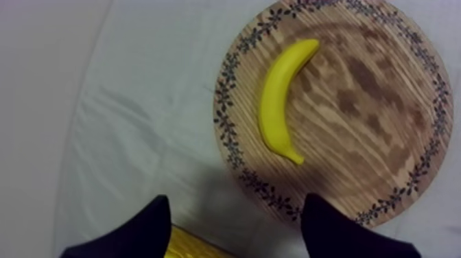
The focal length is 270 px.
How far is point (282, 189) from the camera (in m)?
0.34
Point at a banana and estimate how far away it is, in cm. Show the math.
Location: (279, 101)
Edges: (278, 154), (293, 43)
Span in the image = √((293 − 278)² + (154 − 43)²) = 112 px
Real span ≈ 14.6 cm
Depth = focal length × real span ÷ span in the image = 270 × 14.6 ÷ 112 = 35.2 cm
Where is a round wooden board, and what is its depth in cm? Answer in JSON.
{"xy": [374, 103], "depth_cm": 30.5}
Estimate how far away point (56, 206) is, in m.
0.46
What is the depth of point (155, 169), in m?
0.42
